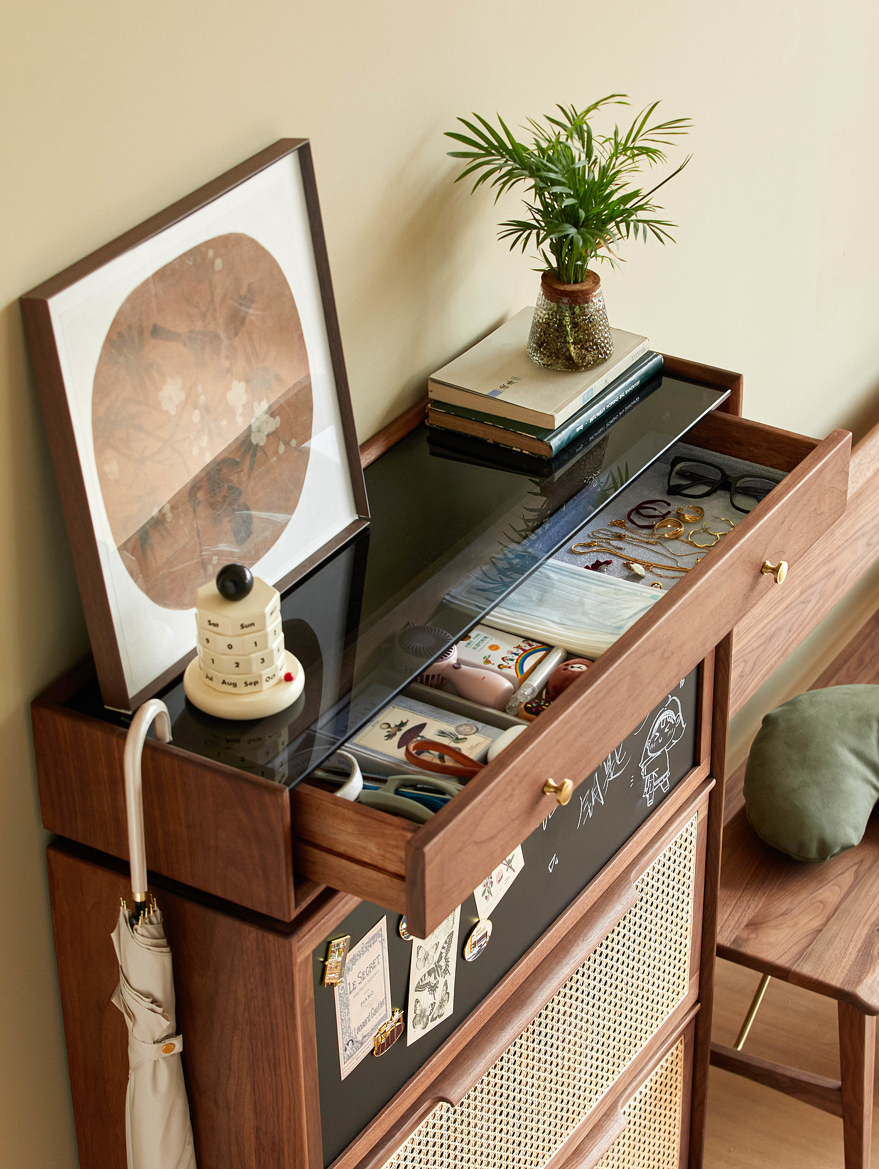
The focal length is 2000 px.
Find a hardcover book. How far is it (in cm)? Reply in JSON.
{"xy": [542, 435], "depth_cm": 186.4}
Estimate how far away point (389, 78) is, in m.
1.75
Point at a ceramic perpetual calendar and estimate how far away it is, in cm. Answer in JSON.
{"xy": [241, 650], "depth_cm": 153.2}
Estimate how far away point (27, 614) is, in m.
1.58
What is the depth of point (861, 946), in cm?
236.4
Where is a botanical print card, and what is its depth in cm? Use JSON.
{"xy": [363, 998], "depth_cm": 169.3}
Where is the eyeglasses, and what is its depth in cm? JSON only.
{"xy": [716, 480], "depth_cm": 200.6}
